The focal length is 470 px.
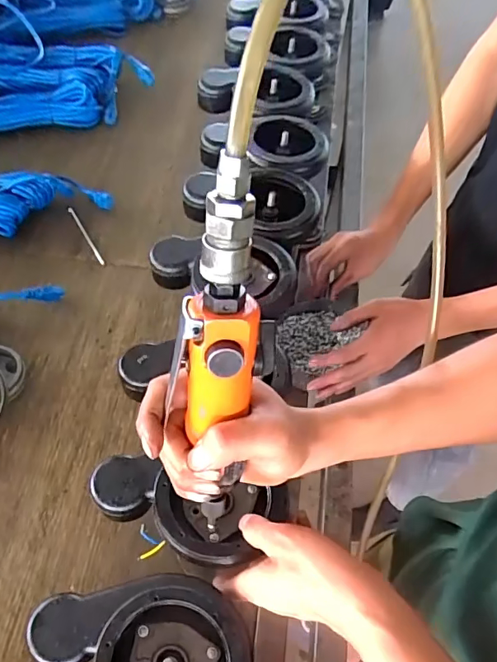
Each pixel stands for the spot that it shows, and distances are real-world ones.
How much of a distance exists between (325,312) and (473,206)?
0.251 metres

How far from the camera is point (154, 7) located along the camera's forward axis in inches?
56.30

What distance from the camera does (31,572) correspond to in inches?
19.14

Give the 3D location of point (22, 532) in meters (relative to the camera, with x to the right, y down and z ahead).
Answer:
(-0.281, 0.251, 0.517)

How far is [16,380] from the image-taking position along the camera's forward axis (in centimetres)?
64.8

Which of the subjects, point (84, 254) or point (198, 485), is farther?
point (84, 254)

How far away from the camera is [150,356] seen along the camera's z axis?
47.9 cm

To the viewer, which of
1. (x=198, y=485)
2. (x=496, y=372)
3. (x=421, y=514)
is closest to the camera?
(x=198, y=485)

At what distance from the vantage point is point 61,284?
31.87 inches

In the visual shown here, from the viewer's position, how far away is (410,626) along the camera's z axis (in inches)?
10.28

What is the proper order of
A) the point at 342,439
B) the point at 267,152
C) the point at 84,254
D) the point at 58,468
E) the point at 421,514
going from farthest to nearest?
the point at 84,254, the point at 267,152, the point at 58,468, the point at 421,514, the point at 342,439

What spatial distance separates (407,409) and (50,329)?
23.64 inches

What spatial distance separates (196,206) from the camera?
0.653 metres

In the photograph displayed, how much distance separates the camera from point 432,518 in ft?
1.465

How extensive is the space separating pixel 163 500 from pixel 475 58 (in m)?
0.696

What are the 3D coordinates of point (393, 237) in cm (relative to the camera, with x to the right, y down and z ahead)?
(21.2, -11.8, 78.2)

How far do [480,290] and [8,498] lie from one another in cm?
64.4

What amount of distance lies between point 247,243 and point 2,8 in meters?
1.338

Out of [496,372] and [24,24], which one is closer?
[496,372]

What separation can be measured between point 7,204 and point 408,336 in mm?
685

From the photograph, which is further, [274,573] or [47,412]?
[47,412]

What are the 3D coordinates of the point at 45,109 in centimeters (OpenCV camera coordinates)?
(-42.5, -42.3, 108.9)

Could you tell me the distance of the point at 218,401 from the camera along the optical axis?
0.850ft
